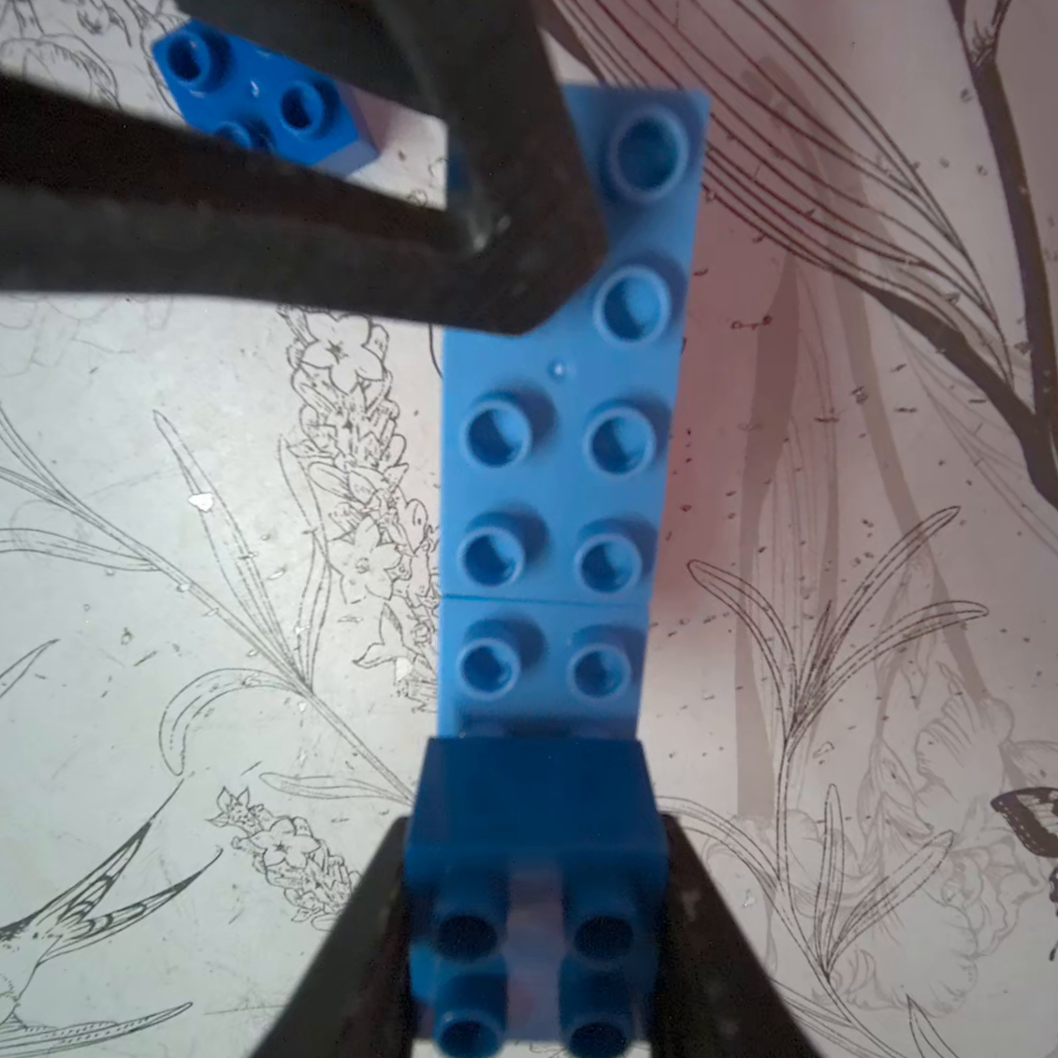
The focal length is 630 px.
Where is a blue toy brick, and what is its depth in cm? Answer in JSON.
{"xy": [539, 835], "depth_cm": 7.6}
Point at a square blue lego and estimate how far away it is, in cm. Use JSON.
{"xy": [252, 98], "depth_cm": 12.7}
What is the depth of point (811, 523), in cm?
17.0
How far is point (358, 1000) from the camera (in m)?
0.063
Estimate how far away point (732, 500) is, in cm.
16.9
